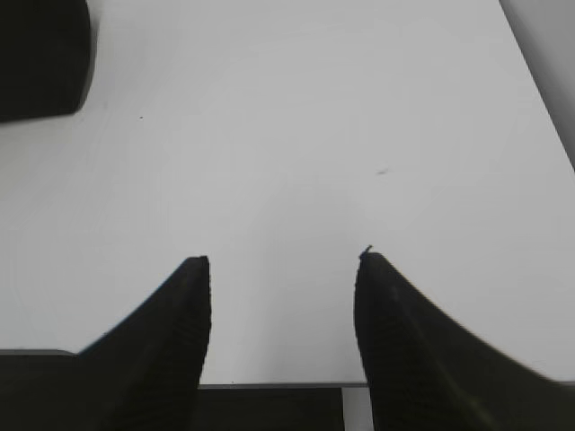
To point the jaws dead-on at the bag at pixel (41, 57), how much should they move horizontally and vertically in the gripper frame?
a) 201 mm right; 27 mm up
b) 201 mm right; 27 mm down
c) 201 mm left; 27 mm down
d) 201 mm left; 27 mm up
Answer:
d
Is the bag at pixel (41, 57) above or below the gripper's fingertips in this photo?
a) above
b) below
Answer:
a
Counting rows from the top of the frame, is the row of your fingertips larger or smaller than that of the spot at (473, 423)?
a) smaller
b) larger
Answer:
a
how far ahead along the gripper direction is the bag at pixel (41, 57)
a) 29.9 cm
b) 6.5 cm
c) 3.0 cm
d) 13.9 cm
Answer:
a
